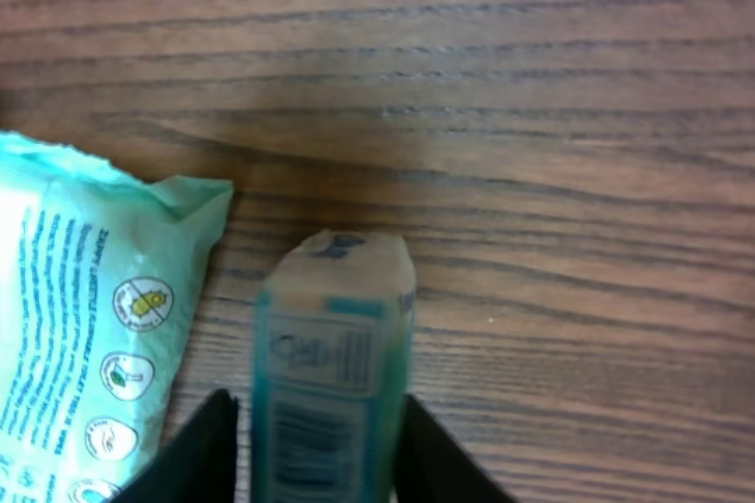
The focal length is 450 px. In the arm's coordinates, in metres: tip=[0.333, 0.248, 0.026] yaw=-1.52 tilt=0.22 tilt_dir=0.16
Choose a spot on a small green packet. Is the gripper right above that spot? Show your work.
Small green packet: pixel (48, 252)
Where the gripper would land: (327, 415)
Error right in the image ≈ -0.058 m
Error up in the image ≈ 0.033 m
Image right, in the arm's axes = (cos(yaw), sin(yaw)) = (cos(-1.52), sin(-1.52)) = (0.051, -0.999)
Image up, in the arm's axes = (-sin(yaw), cos(yaw)) = (0.999, 0.051)
Move = error right × image right + error up × image up = -0.058 × (0.051, -0.999) + 0.033 × (0.999, 0.051) = (0.030, 0.060) m
Goal = tip + move = (0.333, 0.248) + (0.030, 0.060) = (0.363, 0.308) m
Length of the move = √(0.030² + 0.060²) = 0.067 m
Lined up (within 0.02 m)? 0.067 ≥ 0.02, so no
